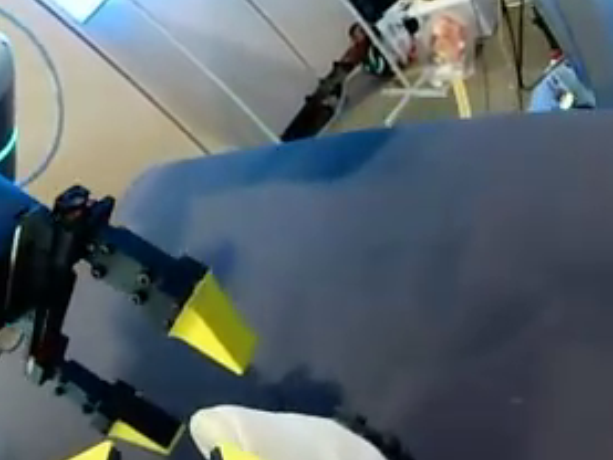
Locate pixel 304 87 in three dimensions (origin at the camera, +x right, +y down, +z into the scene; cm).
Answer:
(1.7, -78.8, 253.9)

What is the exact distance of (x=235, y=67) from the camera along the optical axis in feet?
7.482

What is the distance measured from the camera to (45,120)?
1766mm

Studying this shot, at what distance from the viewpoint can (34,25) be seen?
1662mm

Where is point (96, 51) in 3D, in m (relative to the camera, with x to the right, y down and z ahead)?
(-0.890, -0.826, 1.844)

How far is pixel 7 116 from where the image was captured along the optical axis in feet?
1.009

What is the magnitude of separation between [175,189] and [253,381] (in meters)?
0.470

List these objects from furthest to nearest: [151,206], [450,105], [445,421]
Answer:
[450,105] → [151,206] → [445,421]

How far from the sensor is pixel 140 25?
192.1cm

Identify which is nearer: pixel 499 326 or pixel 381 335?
pixel 499 326

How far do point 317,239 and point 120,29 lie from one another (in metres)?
1.935

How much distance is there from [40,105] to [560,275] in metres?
2.055

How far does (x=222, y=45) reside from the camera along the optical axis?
7.287 feet

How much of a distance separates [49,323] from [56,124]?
190.6 cm

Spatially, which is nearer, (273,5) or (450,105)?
(450,105)

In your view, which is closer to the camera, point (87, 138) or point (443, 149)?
point (443, 149)

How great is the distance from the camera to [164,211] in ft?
2.244

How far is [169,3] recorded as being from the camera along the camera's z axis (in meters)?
2.025

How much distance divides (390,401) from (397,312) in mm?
58

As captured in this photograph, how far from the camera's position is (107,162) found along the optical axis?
6.452 ft

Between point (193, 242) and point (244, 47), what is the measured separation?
2.009 m

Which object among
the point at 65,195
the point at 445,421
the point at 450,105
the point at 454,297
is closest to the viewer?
the point at 65,195

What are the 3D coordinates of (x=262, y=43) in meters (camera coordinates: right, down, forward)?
(-0.186, -0.988, 2.346)
